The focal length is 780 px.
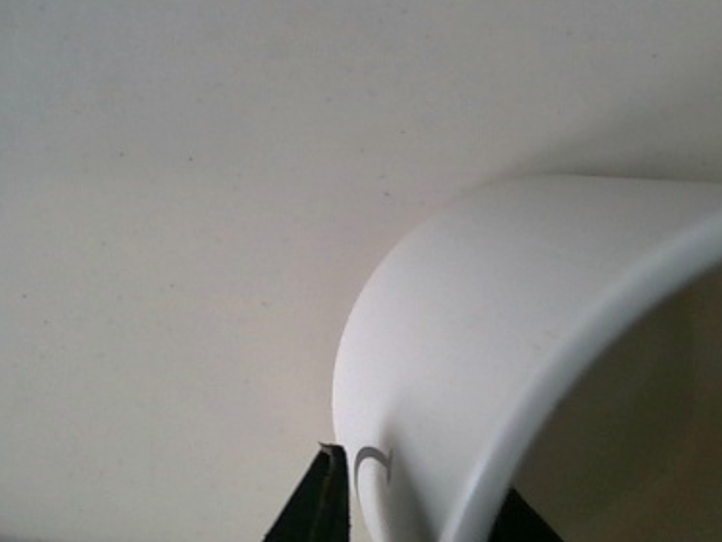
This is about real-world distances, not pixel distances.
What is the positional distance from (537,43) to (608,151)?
0.086 ft

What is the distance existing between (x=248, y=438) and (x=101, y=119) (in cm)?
6.9

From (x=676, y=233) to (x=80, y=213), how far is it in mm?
112

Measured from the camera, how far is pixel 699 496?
0.527 feet

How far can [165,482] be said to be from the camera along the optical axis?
0.504 ft

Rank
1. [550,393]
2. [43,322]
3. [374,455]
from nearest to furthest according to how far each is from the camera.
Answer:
[550,393], [374,455], [43,322]

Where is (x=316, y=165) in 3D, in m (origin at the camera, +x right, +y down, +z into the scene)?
(-0.009, -0.020, 0.152)

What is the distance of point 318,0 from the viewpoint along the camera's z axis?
0.489 feet

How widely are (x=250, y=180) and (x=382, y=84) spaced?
0.104 feet

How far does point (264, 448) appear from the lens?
15.6 centimetres

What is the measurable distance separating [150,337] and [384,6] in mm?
79

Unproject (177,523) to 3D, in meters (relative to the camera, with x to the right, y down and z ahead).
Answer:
(-0.038, 0.052, 0.155)

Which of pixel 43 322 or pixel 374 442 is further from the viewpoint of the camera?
pixel 43 322

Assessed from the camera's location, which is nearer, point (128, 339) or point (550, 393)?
point (550, 393)

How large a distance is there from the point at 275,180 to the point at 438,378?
0.070m

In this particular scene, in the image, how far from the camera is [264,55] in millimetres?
148

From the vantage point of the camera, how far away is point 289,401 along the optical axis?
15.6cm

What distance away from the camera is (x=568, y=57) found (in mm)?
157

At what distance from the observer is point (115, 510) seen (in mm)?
153

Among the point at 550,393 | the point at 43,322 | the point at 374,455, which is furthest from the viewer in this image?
the point at 43,322

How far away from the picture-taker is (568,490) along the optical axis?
165 mm

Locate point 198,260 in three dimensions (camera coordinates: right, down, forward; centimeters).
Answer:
(-3.2, -0.2, 15.0)
